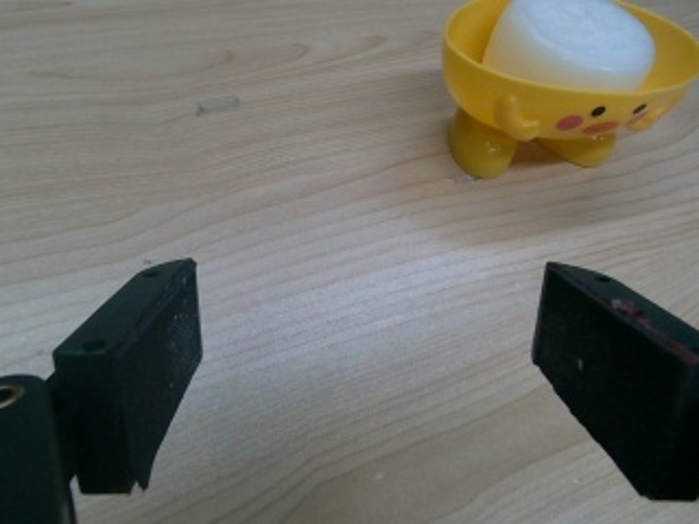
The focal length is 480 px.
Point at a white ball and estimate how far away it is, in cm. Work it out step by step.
Position in the image: (573, 44)
Edges: (488, 45), (654, 45)
Size in the image = 654 - 488 = 166 px
Actual size ≈ 6.6 cm
Distance from the camera = focal length · actual size / size in the image = 480 · 6.6 / 166 = 19.1 cm
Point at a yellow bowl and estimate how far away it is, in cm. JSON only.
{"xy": [516, 110], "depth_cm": 18.9}
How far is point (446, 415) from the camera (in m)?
0.16
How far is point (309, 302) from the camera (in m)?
0.18
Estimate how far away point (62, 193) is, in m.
0.19
